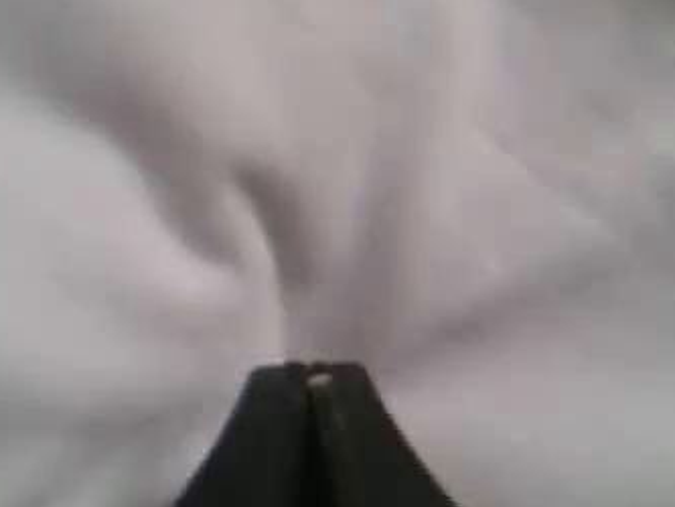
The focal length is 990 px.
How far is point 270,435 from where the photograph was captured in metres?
0.098

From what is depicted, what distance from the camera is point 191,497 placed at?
0.088m

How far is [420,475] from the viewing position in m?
0.092

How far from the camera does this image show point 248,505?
0.086 meters

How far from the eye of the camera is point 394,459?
3.70 inches
